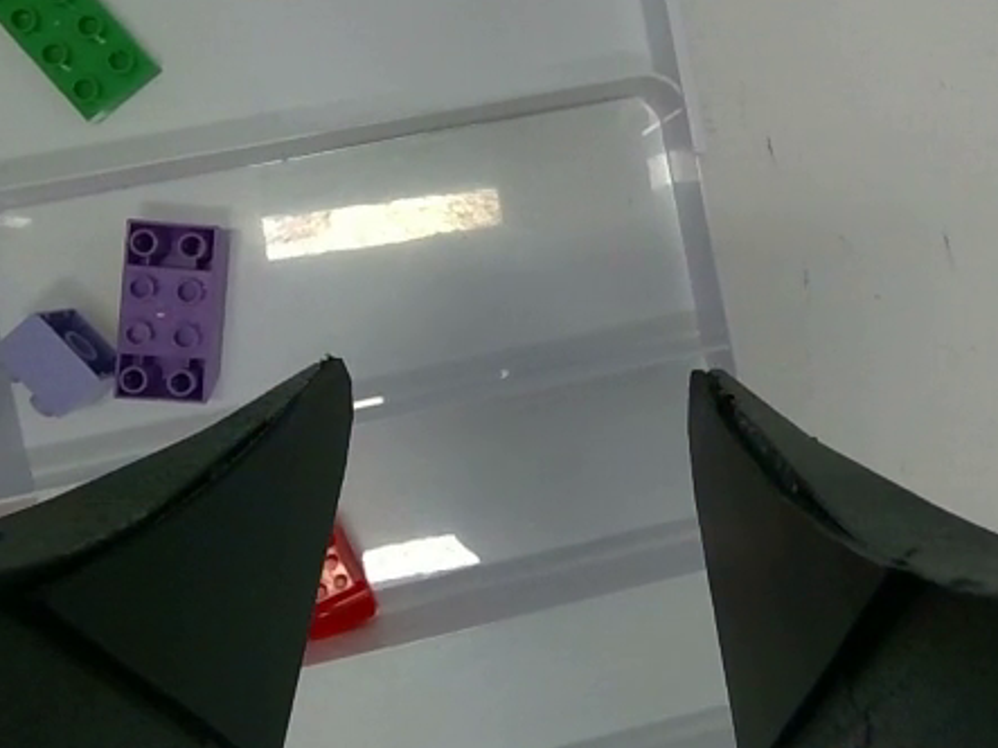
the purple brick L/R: left
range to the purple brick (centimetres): 30.9
